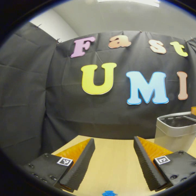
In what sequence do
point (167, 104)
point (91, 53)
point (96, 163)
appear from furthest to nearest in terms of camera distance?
point (91, 53)
point (167, 104)
point (96, 163)

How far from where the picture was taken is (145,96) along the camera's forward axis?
19.38 inches

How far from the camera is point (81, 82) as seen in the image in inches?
25.06

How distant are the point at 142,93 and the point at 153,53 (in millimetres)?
382

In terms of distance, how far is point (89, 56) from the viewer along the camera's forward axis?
2.094ft

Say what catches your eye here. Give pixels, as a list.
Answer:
- wooden desk (115,168)
- garbage bin (176,132)

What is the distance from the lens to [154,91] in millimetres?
478

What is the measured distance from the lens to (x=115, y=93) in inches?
21.75

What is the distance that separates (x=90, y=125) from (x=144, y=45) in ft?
2.688

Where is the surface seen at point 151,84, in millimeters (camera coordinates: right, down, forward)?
(348, -107, 482)

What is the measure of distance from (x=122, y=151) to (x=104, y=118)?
273 millimetres

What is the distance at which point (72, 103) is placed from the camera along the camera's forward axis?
2.143ft

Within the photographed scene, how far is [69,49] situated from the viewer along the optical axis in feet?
2.363

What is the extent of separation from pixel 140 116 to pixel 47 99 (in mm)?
815

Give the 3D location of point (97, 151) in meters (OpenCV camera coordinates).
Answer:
(-0.015, 0.330, 0.391)

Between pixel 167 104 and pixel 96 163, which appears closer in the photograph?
pixel 96 163

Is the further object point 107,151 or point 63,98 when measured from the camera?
point 63,98

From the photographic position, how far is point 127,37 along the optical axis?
54.9 cm
